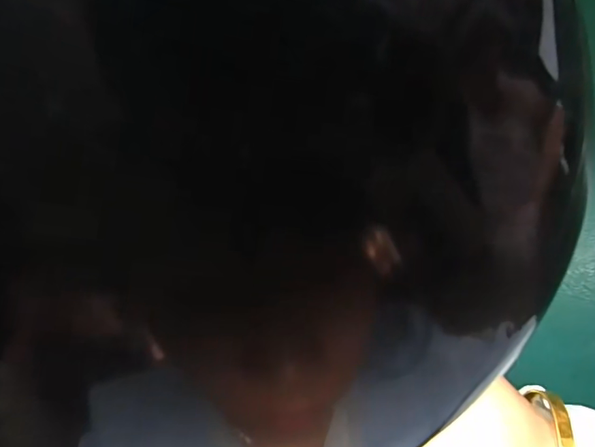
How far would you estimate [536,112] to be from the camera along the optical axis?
0.304 meters

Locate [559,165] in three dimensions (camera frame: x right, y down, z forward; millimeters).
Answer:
(166, -37, 291)

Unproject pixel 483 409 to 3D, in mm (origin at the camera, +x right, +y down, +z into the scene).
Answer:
(69, 68, 178)

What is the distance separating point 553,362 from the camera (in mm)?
257

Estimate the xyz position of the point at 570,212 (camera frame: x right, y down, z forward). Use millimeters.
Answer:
(165, -7, 278)

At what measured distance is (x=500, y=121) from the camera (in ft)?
1.026

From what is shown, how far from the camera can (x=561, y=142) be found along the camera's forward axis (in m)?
0.293

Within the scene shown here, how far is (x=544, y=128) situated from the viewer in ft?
0.983

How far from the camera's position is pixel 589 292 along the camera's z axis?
0.851 feet

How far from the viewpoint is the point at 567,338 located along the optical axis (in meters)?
0.258

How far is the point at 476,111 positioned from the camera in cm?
32.0

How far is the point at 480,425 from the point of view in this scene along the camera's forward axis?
0.175 m
